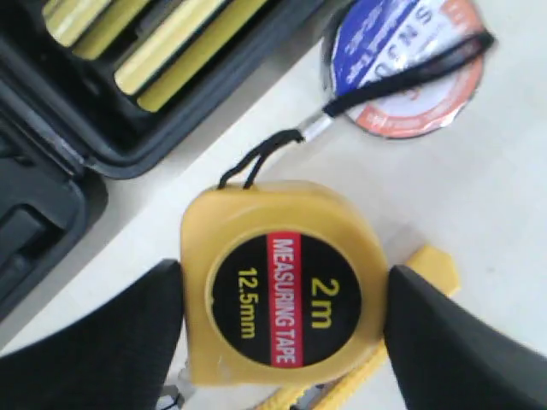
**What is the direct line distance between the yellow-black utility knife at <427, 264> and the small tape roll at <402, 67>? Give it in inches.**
3.1 inches

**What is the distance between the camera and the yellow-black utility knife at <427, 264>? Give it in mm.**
171 millimeters

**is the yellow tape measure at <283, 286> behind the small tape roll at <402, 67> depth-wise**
no

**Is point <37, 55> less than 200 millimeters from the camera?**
yes

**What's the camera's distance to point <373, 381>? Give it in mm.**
189 millimeters

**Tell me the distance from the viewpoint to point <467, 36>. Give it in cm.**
13.7 centimeters

